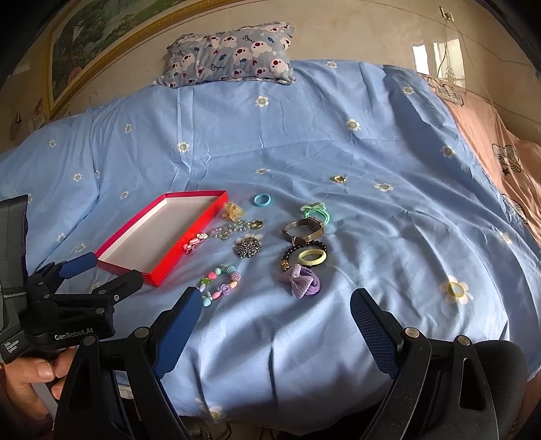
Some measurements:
Is it the case that pixel (112,137) lies farther from the camera than pixel (209,58)?
Answer:
Yes.
I'd like to know how much farther pixel (287,158) is than pixel (291,393) from where the camera is. (Unit: inches)
Answer:
17.9
Tell me how far into the scene pixel (433,218) sits, measured from the camera. (Unit: inches)
Answer:
10.9
Need depth of pixel (370,384) from the camera. (Unit: inches)
Answer:
5.3
